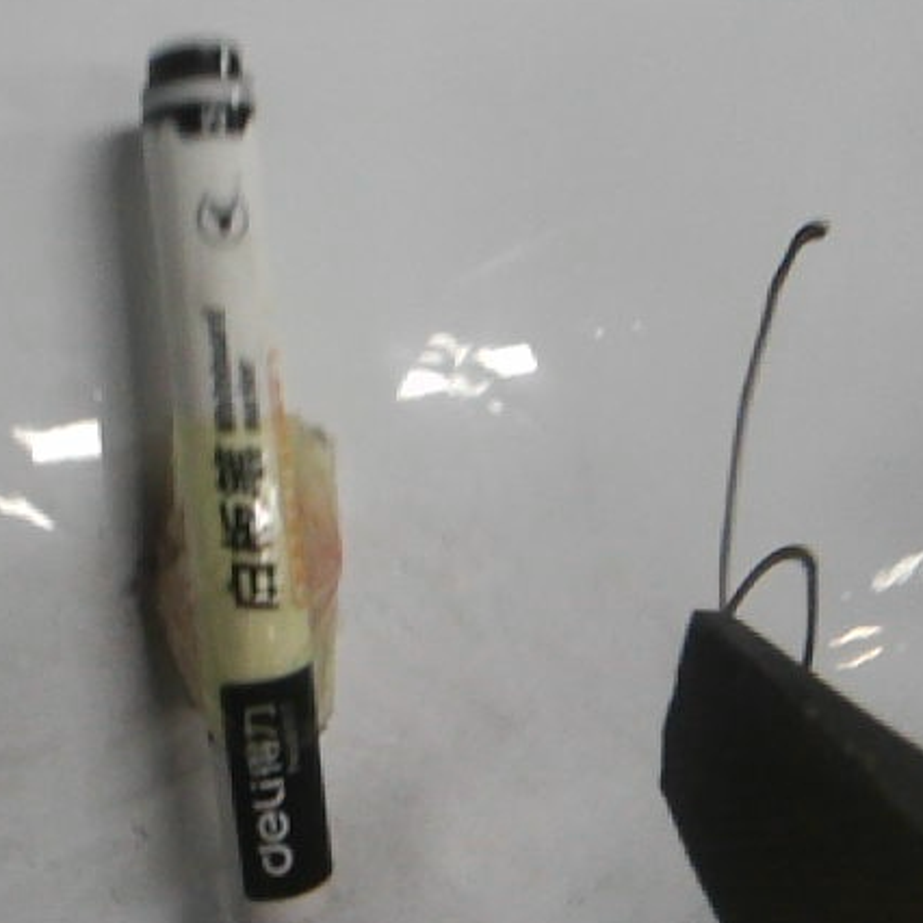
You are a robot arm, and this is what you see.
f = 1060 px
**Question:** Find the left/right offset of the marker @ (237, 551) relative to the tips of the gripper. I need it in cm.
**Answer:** left by 1.0cm

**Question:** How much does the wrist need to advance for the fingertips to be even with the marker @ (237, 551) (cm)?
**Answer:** 2.3cm

